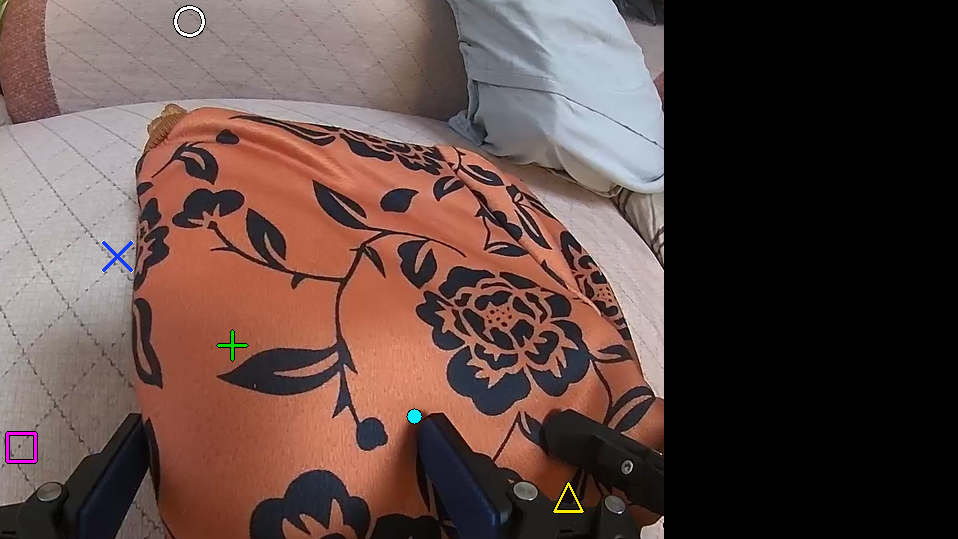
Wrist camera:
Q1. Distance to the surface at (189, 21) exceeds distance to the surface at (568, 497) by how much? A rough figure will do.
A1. Measured from the camera, the surface at (189, 21) sits behind the surface at (568, 497) by 7 inches.

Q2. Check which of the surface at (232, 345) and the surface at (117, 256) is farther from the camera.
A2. Comparing the surface at (232, 345) with the surface at (117, 256), the object at greater depth is the surface at (117, 256).

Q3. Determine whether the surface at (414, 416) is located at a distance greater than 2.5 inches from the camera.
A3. yes

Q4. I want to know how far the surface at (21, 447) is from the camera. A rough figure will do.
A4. In camera coordinates, the surface at (21, 447) has a depth of 4 inches.

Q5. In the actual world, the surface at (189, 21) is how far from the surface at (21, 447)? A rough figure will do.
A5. The 3D distance between the surface at (189, 21) and the surface at (21, 447) comes to 14 inches.

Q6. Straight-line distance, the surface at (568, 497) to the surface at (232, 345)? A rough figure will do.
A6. The distance separating the surface at (568, 497) and the surface at (232, 345) is roughly 5 inches.

